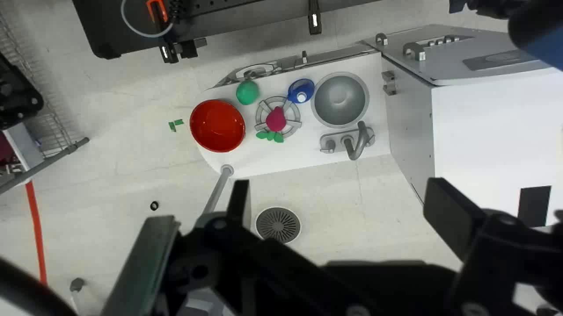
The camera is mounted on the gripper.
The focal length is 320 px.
* **estimated 3D distance, the spot at pixel [179, 73] to the bowl at [217, 126]:** 58 cm
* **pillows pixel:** pillows not found
